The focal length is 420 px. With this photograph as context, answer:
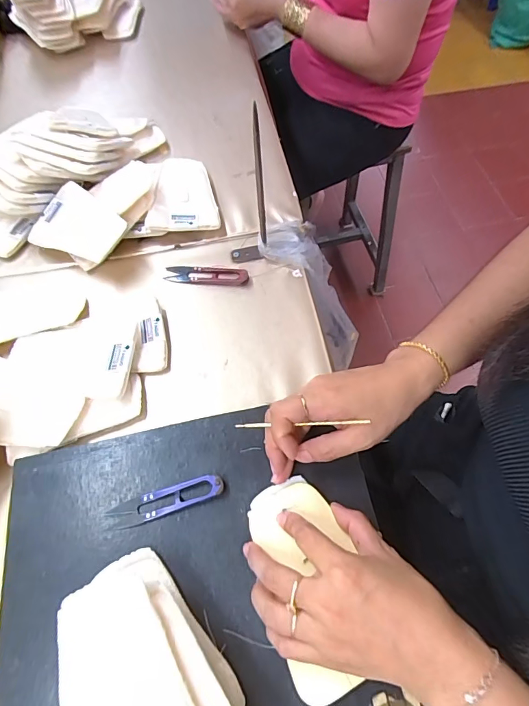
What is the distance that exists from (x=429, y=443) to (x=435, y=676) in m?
0.223

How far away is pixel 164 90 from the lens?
68.0cm

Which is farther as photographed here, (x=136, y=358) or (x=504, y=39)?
(x=504, y=39)

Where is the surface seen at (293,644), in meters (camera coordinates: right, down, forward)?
(0.019, 0.191, 0.273)

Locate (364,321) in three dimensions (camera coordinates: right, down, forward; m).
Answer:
(0.312, -0.100, 1.300)

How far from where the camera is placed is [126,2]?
0.777 metres

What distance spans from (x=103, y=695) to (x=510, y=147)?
6.777ft

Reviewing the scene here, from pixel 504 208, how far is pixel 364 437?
1.544 meters

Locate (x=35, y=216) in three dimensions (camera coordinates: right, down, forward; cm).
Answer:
(-29.1, -17.3, 52.7)

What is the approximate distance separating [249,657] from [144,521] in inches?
5.04

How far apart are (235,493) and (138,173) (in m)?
0.406

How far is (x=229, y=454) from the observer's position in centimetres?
37.3

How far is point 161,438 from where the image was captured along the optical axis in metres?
0.380

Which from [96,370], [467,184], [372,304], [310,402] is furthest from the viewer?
[467,184]

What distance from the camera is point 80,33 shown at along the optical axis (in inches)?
28.39

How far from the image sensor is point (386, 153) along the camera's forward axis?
90.1cm

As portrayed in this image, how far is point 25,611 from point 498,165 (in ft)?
6.440

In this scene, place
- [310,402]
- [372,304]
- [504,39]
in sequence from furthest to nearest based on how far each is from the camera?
[504,39] > [372,304] > [310,402]

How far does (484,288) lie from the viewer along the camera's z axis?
0.365 meters

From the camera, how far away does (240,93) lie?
0.684 m

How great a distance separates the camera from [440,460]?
1.348ft

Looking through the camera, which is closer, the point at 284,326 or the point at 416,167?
the point at 284,326

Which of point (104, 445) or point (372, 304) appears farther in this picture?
point (372, 304)
